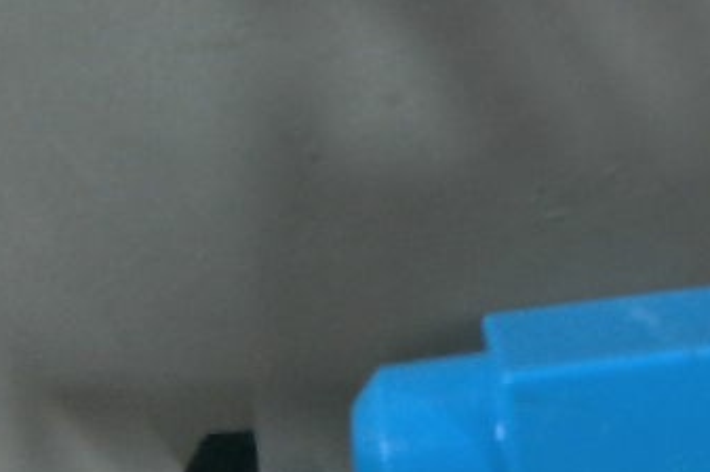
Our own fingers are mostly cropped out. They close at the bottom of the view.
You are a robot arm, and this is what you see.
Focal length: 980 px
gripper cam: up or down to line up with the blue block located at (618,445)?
up
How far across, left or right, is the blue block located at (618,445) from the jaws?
0.2 inches right
